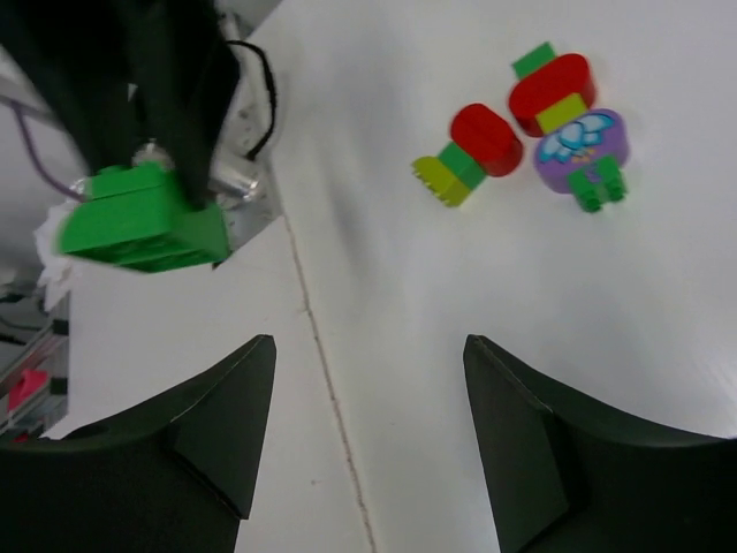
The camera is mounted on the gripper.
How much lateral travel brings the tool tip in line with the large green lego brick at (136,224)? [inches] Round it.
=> 4 inches left
